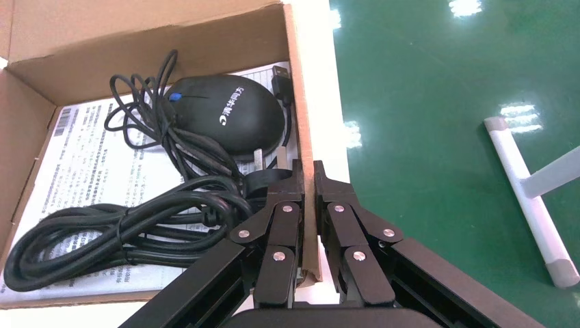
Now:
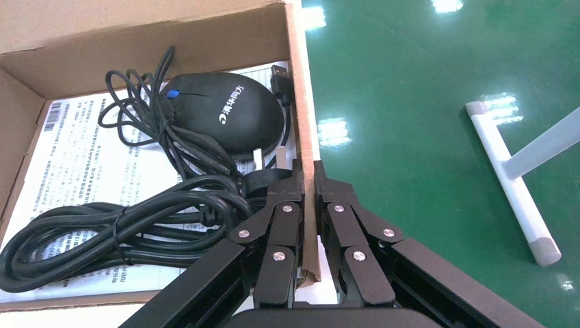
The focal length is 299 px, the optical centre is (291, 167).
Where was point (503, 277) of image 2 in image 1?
[518, 297]
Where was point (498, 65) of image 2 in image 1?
[519, 80]
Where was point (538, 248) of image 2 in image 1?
[556, 269]
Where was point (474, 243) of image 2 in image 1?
[489, 261]
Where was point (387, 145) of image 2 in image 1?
[403, 158]
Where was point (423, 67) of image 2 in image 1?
[442, 80]
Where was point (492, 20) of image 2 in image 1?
[514, 34]
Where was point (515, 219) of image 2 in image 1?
[532, 238]
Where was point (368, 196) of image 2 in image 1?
[382, 209]
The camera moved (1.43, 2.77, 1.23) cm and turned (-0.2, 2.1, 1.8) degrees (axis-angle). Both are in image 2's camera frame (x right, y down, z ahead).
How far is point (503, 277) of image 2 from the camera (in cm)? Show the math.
In image 1: (518, 297)
Lens distortion: small
Without the rotation = (518, 297) rotated by (0.2, -2.1, -1.8) degrees = (505, 286)
Parallax in y = 286 - 277 = 9 px, too small to triangulate
Depth by eye ~ 75.9 cm
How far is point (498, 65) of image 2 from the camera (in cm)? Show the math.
In image 1: (519, 80)
Lens distortion: small
Without the rotation = (519, 80) rotated by (0.2, -2.1, -1.8) degrees = (500, 74)
Parallax in y = 74 - 65 = 9 px, too small to triangulate
Depth by eye ~ 100.5 cm
